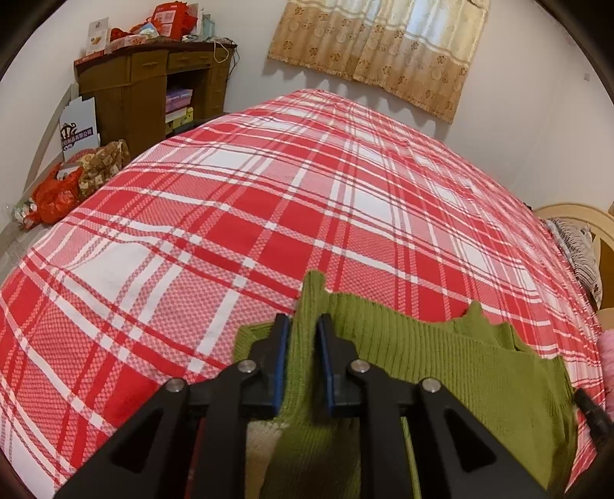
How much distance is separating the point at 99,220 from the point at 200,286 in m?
0.113

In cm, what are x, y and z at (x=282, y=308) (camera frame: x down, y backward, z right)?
(2.4, -12.6, -1.0)

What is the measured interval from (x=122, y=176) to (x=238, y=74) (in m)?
2.005

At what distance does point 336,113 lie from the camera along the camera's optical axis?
1.768ft

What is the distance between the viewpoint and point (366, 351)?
12.0 cm

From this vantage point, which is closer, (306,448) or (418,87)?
(306,448)

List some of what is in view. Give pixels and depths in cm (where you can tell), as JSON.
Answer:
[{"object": "pale headboard", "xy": [575, 214]}, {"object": "bed", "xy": [269, 199], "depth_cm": 18.7}, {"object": "beige curtain", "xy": [384, 50]}, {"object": "red bag", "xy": [53, 195]}, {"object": "brown desk", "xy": [153, 88], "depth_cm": 81.1}, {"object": "striped pillow", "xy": [579, 250]}]

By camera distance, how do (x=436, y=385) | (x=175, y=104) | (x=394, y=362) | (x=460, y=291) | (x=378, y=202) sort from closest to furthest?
(x=436, y=385) < (x=394, y=362) < (x=460, y=291) < (x=378, y=202) < (x=175, y=104)

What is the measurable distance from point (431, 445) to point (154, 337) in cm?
11.9

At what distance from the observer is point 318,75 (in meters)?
1.401

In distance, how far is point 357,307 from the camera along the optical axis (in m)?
0.132

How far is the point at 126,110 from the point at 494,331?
1.466 metres

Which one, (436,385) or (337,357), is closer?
(436,385)

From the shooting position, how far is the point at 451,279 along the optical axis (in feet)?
0.644

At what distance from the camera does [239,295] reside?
12.4cm

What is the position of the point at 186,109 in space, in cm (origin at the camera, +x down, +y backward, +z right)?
(-109.3, -126.5, -80.5)

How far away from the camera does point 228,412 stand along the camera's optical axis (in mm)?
55

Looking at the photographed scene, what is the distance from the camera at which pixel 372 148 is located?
1.248 ft
